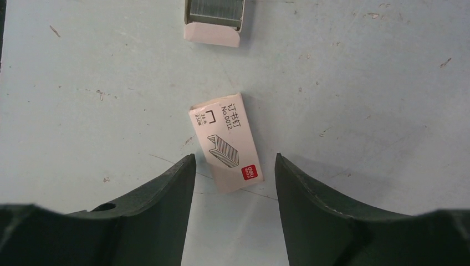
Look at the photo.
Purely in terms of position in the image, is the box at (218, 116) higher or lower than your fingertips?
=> Higher.
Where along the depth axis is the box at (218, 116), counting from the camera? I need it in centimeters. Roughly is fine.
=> 13 cm.
